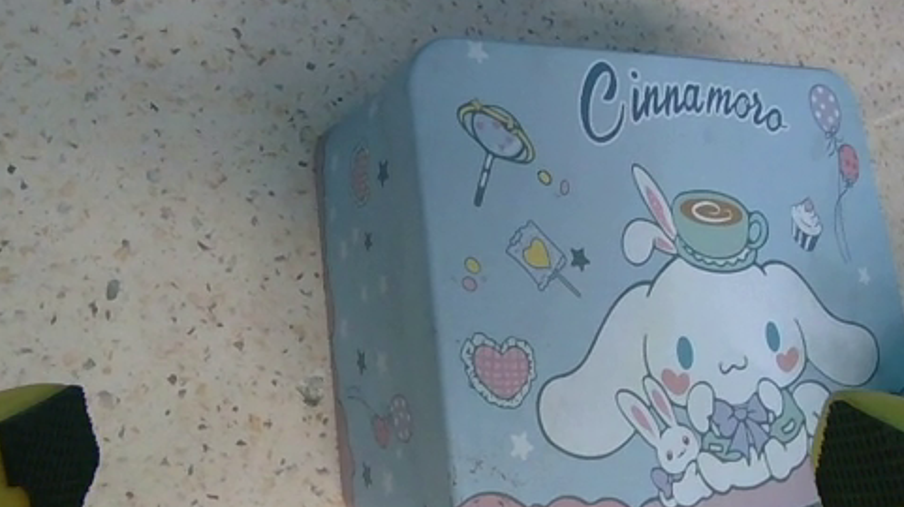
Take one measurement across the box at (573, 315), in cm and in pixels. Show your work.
Real size ≈ 18.2 cm
Opposite edges: (332, 336), (897, 289)
Size in pixels = √((897 − 332)² + (336 − 289)²) = 567 px
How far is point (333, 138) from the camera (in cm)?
22.1
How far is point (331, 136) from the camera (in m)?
0.22
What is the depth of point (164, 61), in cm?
22.0
